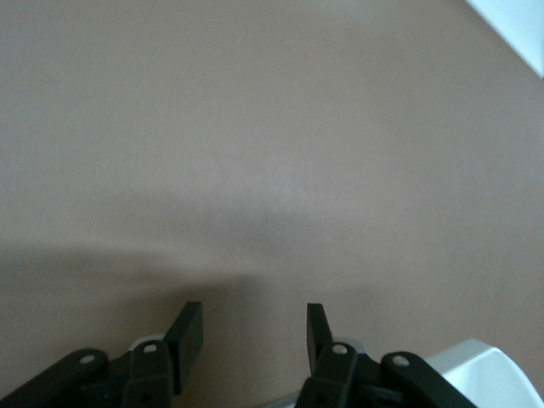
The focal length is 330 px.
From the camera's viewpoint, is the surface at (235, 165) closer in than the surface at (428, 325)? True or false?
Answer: True
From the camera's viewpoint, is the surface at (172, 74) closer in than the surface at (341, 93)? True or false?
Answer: True
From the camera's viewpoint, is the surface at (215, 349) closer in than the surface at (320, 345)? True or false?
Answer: False
